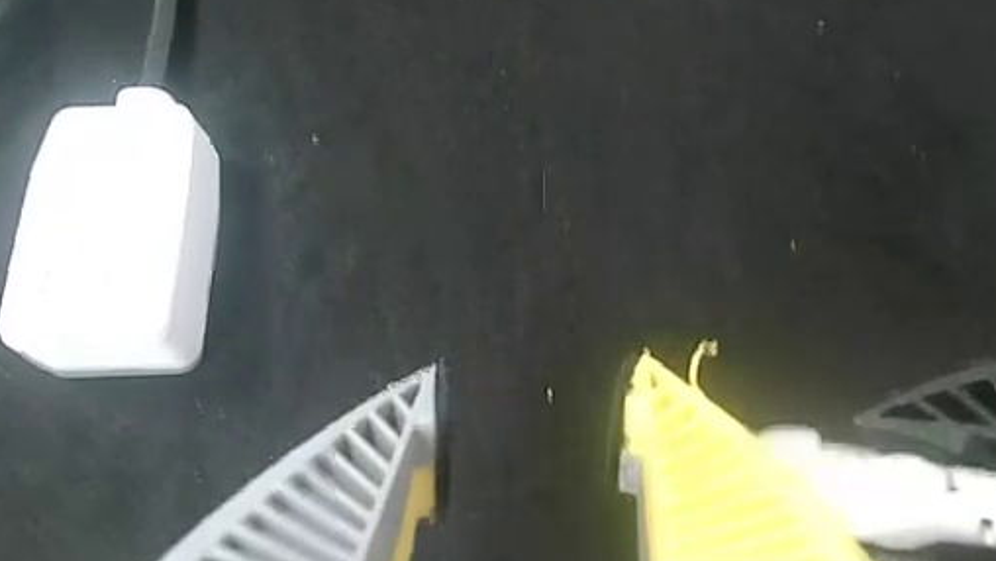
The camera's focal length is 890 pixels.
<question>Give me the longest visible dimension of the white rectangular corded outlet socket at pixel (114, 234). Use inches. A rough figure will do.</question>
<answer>2 inches</answer>
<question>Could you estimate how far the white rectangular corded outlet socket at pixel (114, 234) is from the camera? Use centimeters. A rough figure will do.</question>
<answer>15 centimeters</answer>
